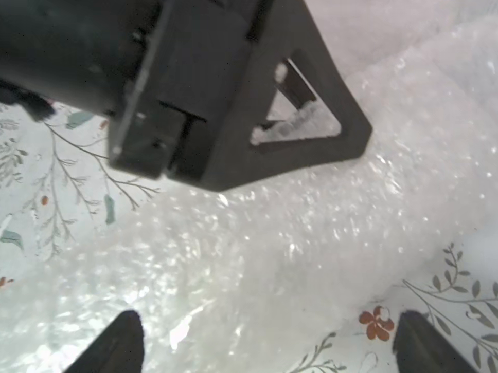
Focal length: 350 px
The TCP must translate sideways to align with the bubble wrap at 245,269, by 1.1cm to the left.
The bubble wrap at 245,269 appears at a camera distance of 13.9cm.
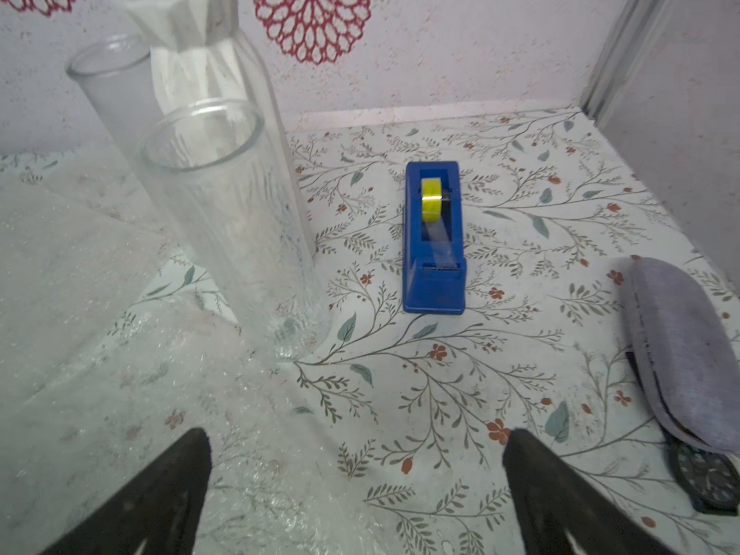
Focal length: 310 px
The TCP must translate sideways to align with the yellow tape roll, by 7.0cm to the right.
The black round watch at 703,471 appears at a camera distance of 22.1cm.
